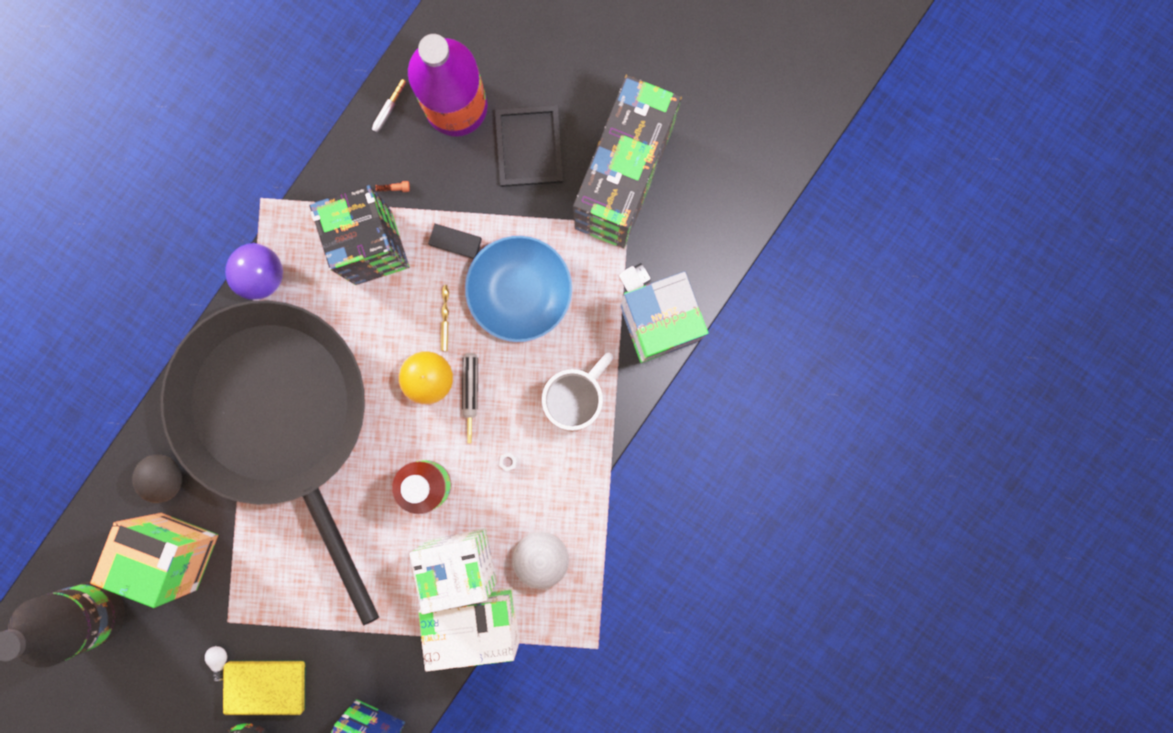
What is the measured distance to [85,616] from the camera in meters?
1.843

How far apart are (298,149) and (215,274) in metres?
0.237

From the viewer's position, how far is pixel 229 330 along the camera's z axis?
1991mm

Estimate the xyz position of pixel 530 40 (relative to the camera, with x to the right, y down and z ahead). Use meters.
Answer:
(-0.068, -0.394, 2.017)

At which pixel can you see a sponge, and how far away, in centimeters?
(264, 687), 195.9 centimeters

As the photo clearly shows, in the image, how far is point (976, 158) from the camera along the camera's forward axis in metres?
2.656

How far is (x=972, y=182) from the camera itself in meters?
2.655

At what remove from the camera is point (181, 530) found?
1.917m

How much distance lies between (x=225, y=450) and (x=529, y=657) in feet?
2.632

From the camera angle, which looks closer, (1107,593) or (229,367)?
(229,367)

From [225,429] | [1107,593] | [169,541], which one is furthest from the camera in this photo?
[1107,593]

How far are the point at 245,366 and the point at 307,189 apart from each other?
22.6 cm

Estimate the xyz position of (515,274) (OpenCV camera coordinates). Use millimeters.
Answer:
(-85, -110, 2003)

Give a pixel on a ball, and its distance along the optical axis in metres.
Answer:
(541,560), 1.928 metres

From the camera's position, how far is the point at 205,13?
8.740 ft

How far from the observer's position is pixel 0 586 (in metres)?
2.630

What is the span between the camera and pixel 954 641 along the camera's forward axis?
103.47 inches

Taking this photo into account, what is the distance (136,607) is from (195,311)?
759mm

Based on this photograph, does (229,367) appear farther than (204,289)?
No
